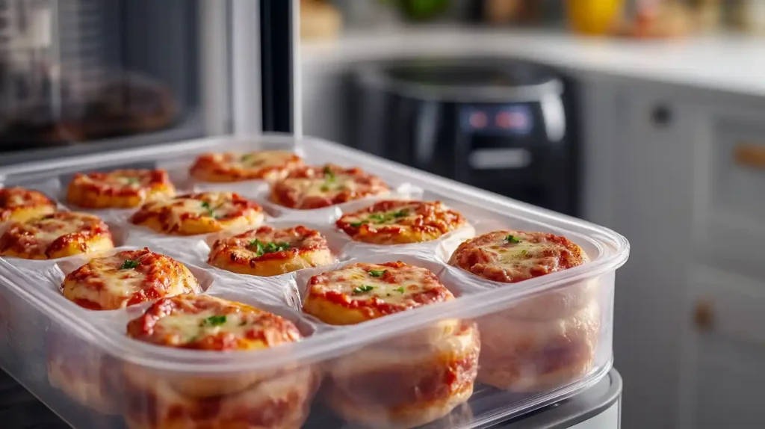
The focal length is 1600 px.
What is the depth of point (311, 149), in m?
1.378
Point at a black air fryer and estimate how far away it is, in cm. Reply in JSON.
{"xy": [473, 125], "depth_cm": 197.5}
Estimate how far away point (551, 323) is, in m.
1.058
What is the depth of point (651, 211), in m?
1.965
